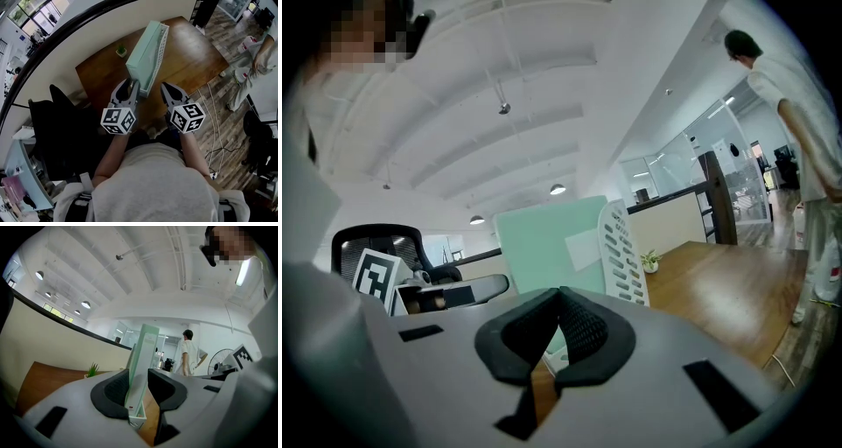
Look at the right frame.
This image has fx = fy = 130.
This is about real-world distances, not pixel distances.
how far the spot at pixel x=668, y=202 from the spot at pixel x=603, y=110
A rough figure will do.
Approximately 241 cm.

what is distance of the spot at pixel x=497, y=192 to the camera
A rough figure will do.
Roughly 506 cm.

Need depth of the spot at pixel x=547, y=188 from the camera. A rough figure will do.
Looks like 598 cm.

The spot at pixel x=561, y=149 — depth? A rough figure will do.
The camera is 405 cm from the spot at pixel x=561, y=149.

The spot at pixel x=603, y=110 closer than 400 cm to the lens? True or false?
true

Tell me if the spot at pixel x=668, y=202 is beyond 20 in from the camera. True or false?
true

